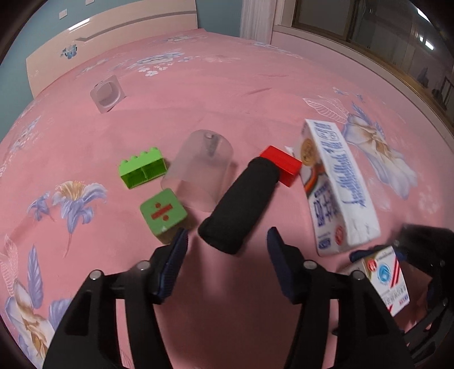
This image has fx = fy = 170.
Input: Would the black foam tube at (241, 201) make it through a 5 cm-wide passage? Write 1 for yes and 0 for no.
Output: 1
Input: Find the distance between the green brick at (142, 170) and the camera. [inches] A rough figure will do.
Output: About 6 in.
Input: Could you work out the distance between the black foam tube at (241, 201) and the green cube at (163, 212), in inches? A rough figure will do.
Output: About 2 in.
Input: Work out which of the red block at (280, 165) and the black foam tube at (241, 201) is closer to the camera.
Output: The black foam tube.
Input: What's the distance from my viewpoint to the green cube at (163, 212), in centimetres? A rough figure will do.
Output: About 12 cm.
